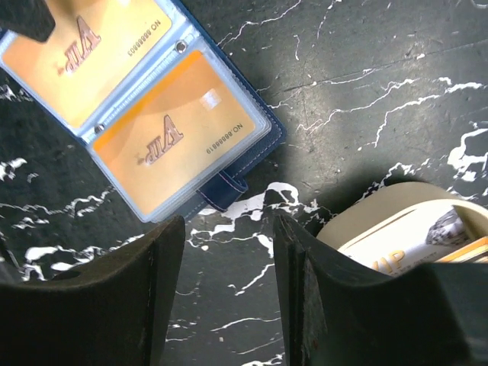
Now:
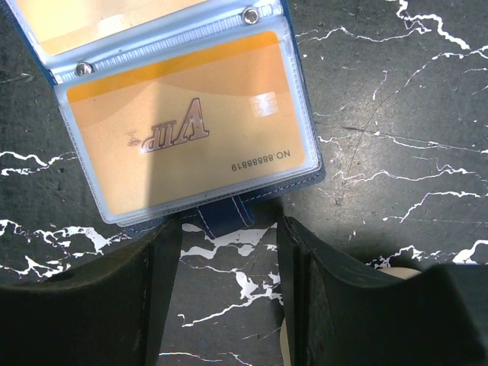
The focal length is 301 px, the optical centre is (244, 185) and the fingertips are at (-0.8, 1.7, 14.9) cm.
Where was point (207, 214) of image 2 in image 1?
[208, 193]
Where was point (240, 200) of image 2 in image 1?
[226, 174]
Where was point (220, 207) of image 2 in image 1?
[214, 184]
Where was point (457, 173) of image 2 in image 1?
[405, 85]
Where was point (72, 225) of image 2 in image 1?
[130, 237]
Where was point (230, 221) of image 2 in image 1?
[227, 193]
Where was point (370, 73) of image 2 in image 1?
[284, 42]
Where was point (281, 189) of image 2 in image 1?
[259, 156]
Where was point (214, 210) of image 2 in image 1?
[211, 188]
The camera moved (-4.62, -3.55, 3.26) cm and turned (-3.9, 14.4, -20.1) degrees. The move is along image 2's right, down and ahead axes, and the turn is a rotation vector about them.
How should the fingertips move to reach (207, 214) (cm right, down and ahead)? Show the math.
Match in image 1: (208, 193)
Lens distortion: small
Corrected for the turn = (208, 193) rotated by (3.9, -14.4, 20.1) degrees = (132, 145)
Parallax in x = 132 - 207 = -75 px
Pixels from centre = 132 - 244 = -112 px
Depth = (focal length * move right - pixels from centre * move ahead) / parallax = (301 * (-4.62) - (-112) * 3.26) / (-75) = (-1390.62 - (-365.12)) / (-75) = -1025.5 / (-75) = 13.7 cm
Right of the camera = (x - centre x) * depth / focal length = (207 - 244) * 13.7 / 301 = -1.7 cm
Down from the camera = (y - centre y) * depth / focal length = (214 - 185) * 13.7 / 301 = 1.3 cm
Offset = (right, down, depth) - fingertips = (-1.7, 1.3, 13.7) - (-0.8, 1.7, 14.9) = (-0.9, -0.4, -1.2) cm
Between the fingers? maybe
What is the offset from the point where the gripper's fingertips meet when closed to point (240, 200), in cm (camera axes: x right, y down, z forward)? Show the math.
Match in image 1: (226, 174)
Lens distortion: small
Corrected for the turn = (226, 174) rotated by (3.9, -14.4, 20.1) degrees = (157, 133)
Parallax in x = 157 - 240 = -83 px
Pixels from centre = 157 - 244 = -87 px
Depth = (focal length * move right - pixels from centre * move ahead) / parallax = (301 * (-4.62) - (-87) * 3.26) / (-83) = (-1390.62 - (-283.62)) / (-83) = -1107 / (-83) = 13.3 cm
Right of the camera = (x - centre x) * depth / focal length = (240 - 244) * 13.3 / 301 = -0.2 cm
Down from the camera = (y - centre y) * depth / focal length = (200 - 185) * 13.3 / 301 = 0.7 cm
Offset = (right, down, depth) - fingertips = (-0.2, 0.7, 13.3) - (-0.8, 1.7, 14.9) = (0.6, -1.0, -1.6) cm
Between the fingers? no
